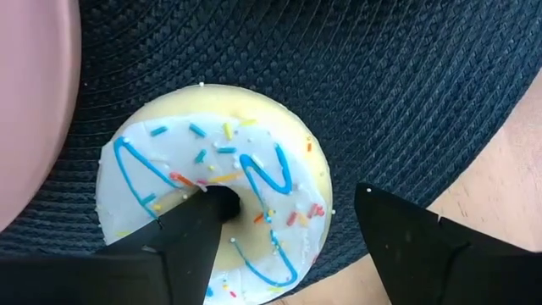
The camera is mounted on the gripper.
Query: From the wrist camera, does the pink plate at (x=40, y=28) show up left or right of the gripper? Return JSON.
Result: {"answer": "left"}
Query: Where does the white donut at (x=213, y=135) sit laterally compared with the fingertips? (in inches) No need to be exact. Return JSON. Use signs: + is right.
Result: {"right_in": -1}
